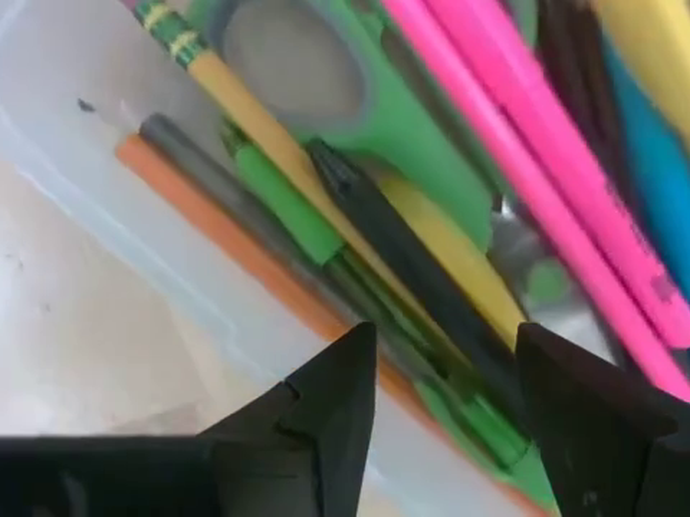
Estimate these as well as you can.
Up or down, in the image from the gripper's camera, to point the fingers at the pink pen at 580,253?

Up

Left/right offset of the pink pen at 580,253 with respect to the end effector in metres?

Right by 0.030 metres

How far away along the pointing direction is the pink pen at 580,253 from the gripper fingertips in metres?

0.006 metres

